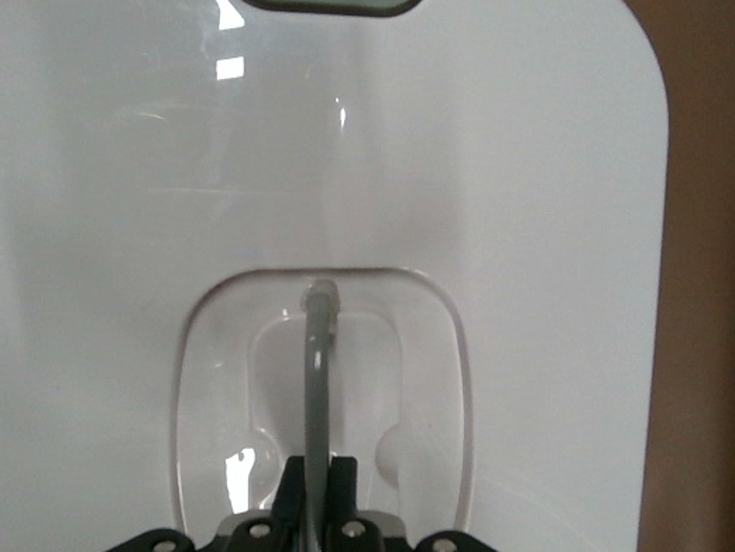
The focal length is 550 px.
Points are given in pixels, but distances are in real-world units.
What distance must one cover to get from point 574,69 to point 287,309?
112 mm

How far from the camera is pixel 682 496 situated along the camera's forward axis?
46.7 cm

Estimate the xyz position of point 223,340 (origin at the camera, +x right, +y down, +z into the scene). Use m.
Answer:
(-0.045, 0.020, 0.169)

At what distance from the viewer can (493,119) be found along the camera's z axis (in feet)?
0.545

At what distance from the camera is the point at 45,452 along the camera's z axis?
165 millimetres

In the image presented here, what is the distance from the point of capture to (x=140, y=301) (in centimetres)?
16.3

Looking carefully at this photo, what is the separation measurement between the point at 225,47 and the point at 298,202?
0.153ft

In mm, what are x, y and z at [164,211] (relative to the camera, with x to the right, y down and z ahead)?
(-60, -19, 160)

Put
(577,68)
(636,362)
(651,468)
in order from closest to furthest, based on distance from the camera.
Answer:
(577,68), (636,362), (651,468)

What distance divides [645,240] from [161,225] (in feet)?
0.498

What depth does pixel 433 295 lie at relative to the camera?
0.177 m

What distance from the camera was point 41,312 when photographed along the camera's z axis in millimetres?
159

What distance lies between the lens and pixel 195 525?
176mm

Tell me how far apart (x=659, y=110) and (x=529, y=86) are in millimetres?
42

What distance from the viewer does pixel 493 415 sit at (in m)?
0.183

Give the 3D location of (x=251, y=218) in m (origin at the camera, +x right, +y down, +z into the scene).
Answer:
(-0.035, -0.017, 0.163)

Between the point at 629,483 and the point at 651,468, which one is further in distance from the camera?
the point at 651,468

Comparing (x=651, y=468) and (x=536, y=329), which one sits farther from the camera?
(x=651, y=468)

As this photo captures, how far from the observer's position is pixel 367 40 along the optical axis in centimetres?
15.7

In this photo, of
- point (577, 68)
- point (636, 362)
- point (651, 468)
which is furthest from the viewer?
point (651, 468)

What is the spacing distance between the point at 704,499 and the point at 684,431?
6.5 cm

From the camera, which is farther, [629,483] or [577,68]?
[629,483]

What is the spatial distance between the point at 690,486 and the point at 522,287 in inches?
16.08
